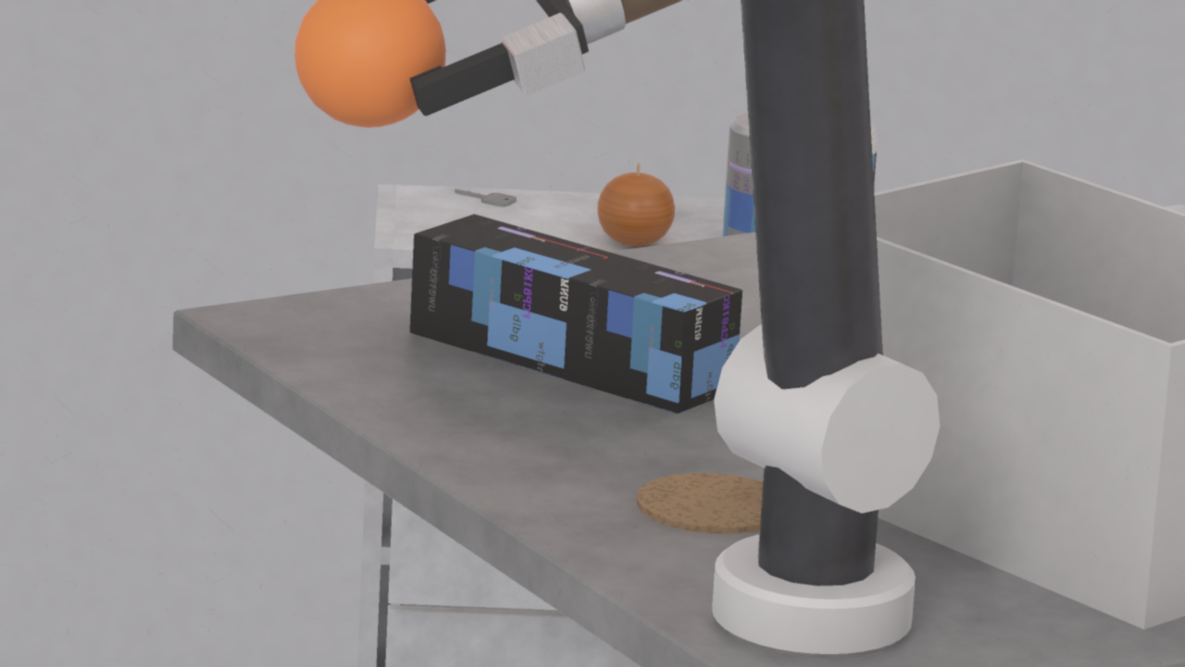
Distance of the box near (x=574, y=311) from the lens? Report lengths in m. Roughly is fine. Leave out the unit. 3.0
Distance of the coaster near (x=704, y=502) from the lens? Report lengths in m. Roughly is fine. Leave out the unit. 2.9
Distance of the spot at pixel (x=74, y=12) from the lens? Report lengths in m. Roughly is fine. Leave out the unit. 7.2
